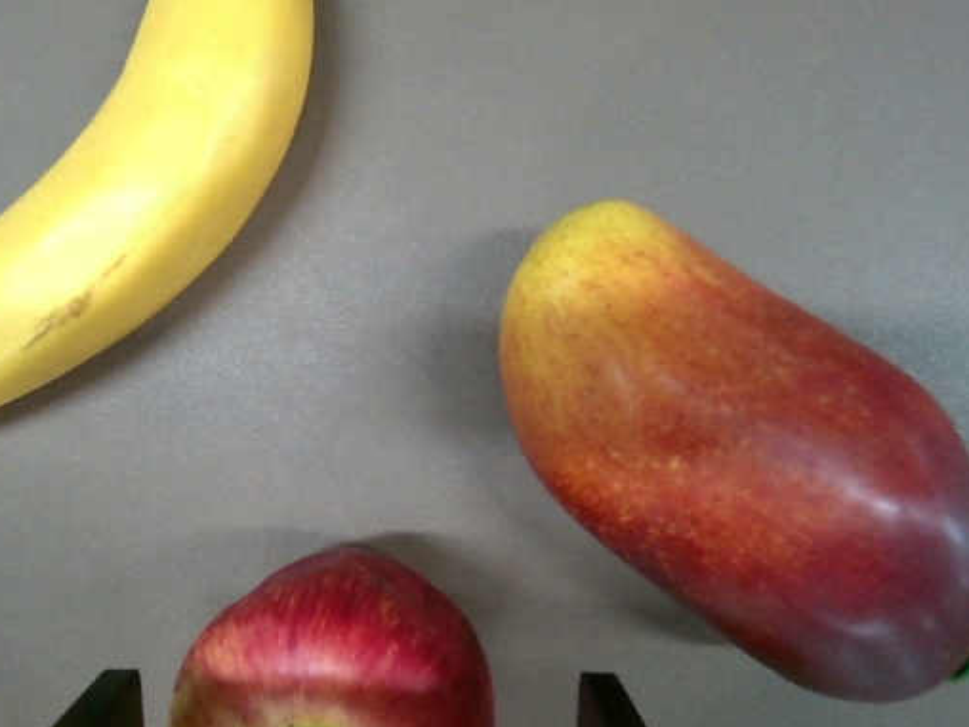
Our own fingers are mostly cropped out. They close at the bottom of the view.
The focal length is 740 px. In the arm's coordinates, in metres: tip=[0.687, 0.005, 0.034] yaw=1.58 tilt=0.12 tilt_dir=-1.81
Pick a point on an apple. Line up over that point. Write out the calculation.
Apple: pixel (332, 720)
Where the gripper would land: (360, 713)
Gap right in the picture ≈ 0.000 m
Gap up in the picture ≈ 0.010 m
Picture right, in the arm's axes = (cos(yaw), sin(yaw)) = (cos(1.58), sin(1.58)) = (-0.009, 1.000)
Picture up, in the arm's axes = (-sin(yaw), cos(yaw)) = (-1.000, -0.009)
Move = gap right × picture right + gap up × picture up = 0.000 × (-0.009, 1.000) + 0.010 × (-1.000, -0.009) = (-0.010, 0.000) m
New position = tip + move = (0.687, 0.005) + (-0.010, 0.000) = (0.677, 0.005) m
Distance to move = √((-0.010)² + 0.000²) = 0.010 m
Lined up to begin with (within 0.02 m)? 0.010 < 0.02, so yes
